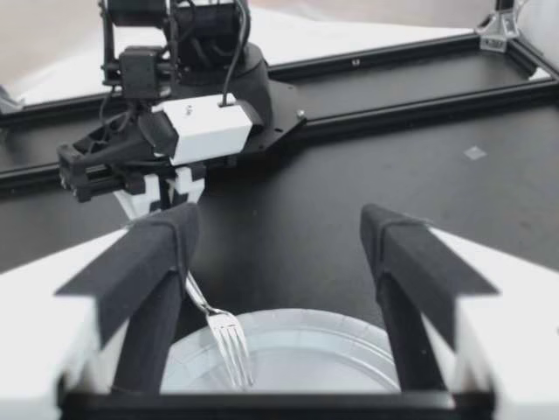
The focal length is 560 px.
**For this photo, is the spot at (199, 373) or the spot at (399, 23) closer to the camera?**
spot at (199, 373)

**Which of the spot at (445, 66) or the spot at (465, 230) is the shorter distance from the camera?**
spot at (465, 230)

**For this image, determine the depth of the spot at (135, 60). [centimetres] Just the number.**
42.4

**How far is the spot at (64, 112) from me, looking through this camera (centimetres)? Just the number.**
78.4

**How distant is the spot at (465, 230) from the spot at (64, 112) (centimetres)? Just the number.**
56.8

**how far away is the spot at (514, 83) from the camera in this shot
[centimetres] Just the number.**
72.2

